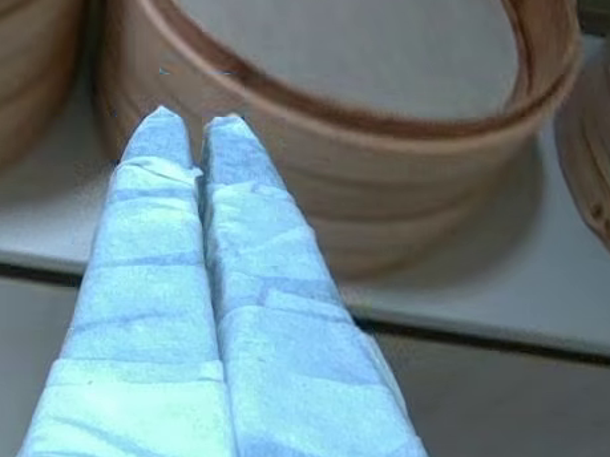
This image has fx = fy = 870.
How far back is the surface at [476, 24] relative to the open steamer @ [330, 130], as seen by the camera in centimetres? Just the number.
12.7
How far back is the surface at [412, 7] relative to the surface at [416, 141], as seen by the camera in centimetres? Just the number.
10.6
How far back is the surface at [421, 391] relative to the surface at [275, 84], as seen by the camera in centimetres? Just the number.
21.6
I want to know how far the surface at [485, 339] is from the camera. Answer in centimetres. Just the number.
57.5
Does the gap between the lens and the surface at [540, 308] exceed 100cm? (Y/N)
N.
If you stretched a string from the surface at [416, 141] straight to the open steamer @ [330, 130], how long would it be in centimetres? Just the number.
4.3
